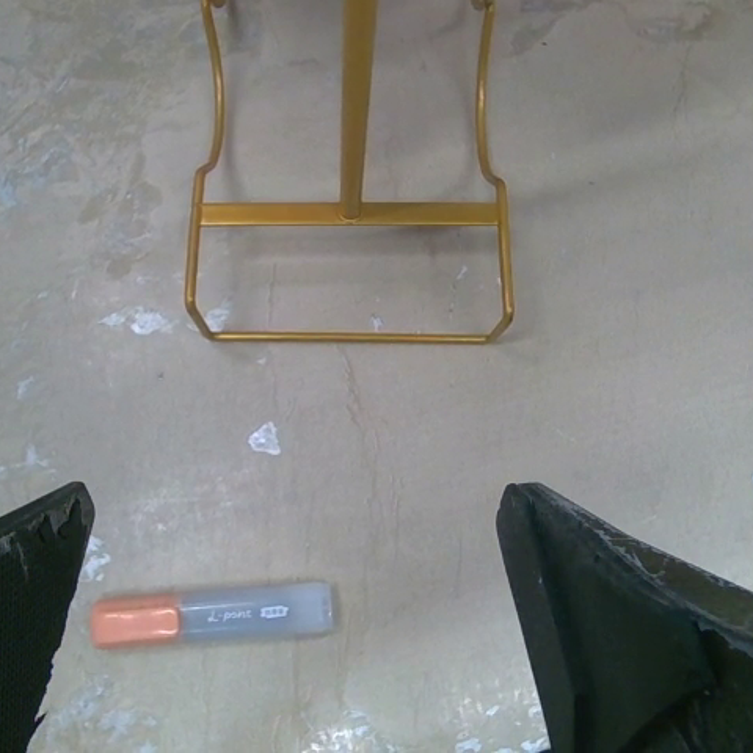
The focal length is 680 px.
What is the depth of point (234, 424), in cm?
35.3
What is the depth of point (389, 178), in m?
0.377
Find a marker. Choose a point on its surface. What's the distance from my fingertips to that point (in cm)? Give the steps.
Where the fingertips would meet: at (308, 497), depth: about 14.8 cm
Marker: at (262, 611), depth: about 32.2 cm
Ahead = object depth - fingertip depth = 32.2 - 14.8 = 17.4 cm
Right of the fingertips: about -3.1 cm
Down from the fingertips: about 8.4 cm
Total distance = sqrt(ahead^2 + right^2 + down^2) = sqrt(17.4^2 + (-3.1)^2 + 8.4^2) = 19.6 cm
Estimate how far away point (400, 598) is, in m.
0.335
